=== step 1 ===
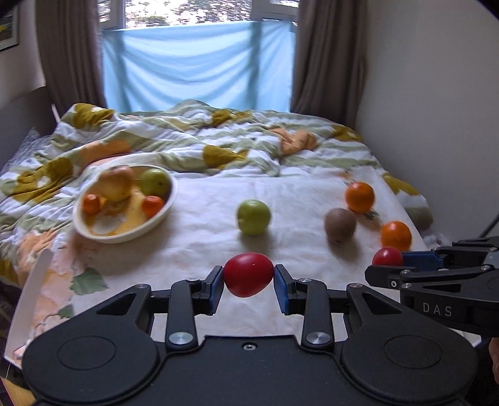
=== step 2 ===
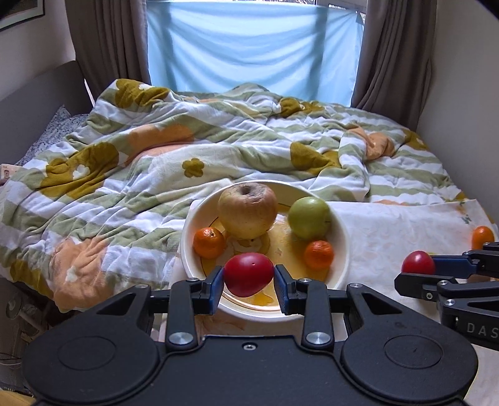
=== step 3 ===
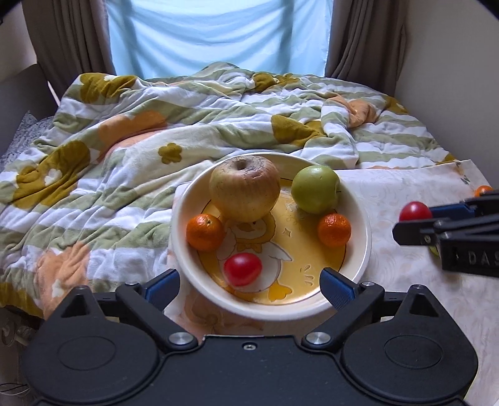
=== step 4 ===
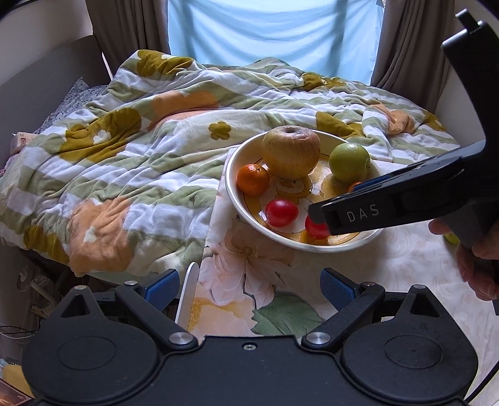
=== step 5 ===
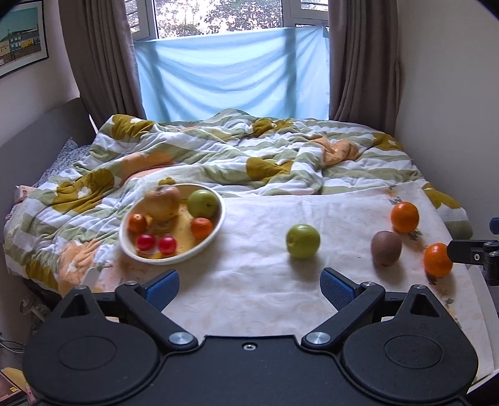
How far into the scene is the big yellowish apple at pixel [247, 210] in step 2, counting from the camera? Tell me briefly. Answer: Looks like 0.249 metres.
